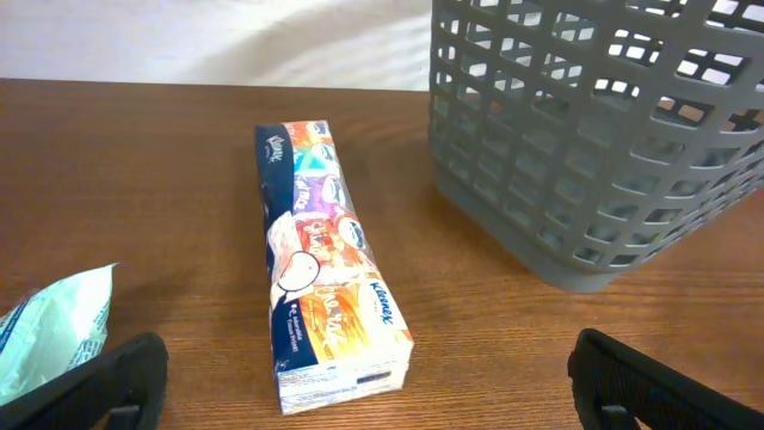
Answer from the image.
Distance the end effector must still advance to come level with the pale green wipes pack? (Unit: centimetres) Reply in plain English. The along-axis distance from the fingertips to the pale green wipes pack works out to 9.3 cm.
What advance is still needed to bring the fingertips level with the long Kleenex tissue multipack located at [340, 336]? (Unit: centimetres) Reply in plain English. The forward distance from the fingertips along the gripper's pointing direction to the long Kleenex tissue multipack located at [340, 336] is 8.7 cm.
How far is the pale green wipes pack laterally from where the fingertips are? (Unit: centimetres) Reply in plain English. The side-to-side move that centers the gripper on the pale green wipes pack is 18.2 cm to the left.
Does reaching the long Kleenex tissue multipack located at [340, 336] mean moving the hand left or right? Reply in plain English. To grasp the long Kleenex tissue multipack located at [340, 336], the jaws have to slide left.
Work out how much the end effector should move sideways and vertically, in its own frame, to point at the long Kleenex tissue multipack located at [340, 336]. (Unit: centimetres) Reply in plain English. To line the gripper up with the long Kleenex tissue multipack located at [340, 336] in its own frame, it should move 2.2 cm to the left and 7.6 cm down.
